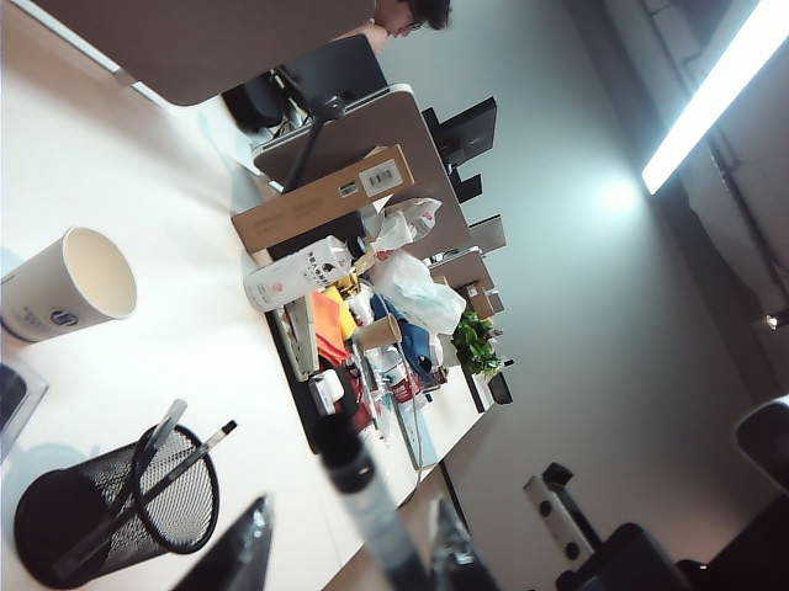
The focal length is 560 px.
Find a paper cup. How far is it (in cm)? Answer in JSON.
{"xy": [75, 286], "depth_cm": 38.7}
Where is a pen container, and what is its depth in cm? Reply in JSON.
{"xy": [94, 517], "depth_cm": 36.4}
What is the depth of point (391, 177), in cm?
88.0
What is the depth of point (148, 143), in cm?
74.6
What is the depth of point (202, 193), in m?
0.843
